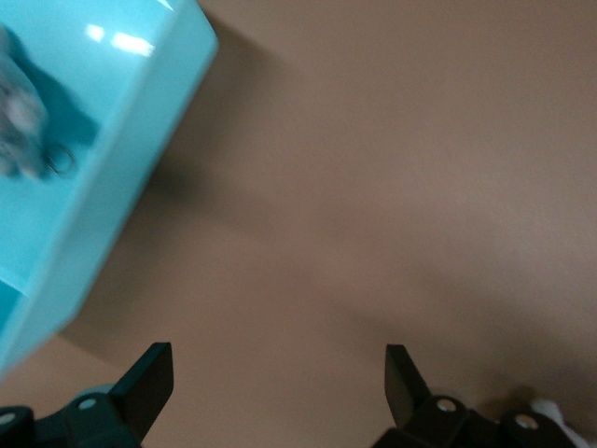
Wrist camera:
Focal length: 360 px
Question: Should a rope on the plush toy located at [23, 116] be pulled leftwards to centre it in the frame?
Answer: No.

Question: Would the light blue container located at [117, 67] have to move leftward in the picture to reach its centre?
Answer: No.

